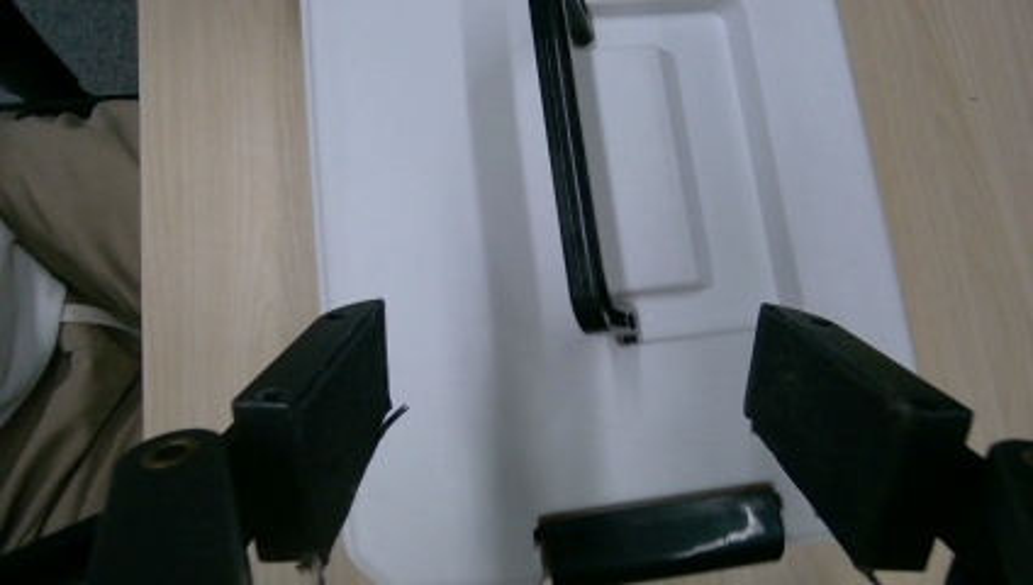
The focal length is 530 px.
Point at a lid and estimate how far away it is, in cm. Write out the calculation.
Location: (464, 244)
Endpoints: (326, 298), (892, 260)
Apparent size = √((892 − 326)² + (298 − 260)²) = 567 px
Actual size ≈ 18.4 cm
Depth = focal length × actual size / apparent size = 530 × 18.4 / 567 = 17.2 cm
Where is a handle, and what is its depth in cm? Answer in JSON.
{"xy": [573, 181], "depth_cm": 15.5}
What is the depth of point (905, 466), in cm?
6.6
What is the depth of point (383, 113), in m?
0.167
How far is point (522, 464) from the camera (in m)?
0.149
